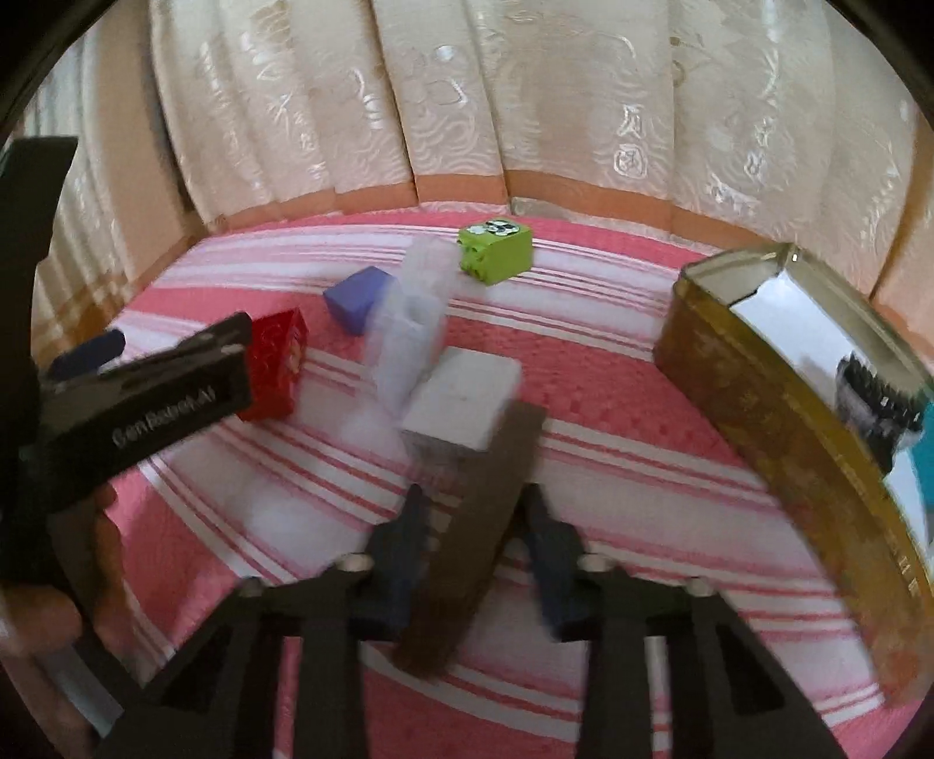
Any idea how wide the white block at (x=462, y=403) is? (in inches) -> 1.3 in.
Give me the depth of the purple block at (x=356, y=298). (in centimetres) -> 19.6 cm.
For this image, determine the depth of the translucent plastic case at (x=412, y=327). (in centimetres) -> 12.6 cm.
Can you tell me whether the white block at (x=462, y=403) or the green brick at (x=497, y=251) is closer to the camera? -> The white block.
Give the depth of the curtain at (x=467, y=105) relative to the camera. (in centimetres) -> 22.2 cm.
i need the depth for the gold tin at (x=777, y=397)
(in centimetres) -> 10.4 cm.
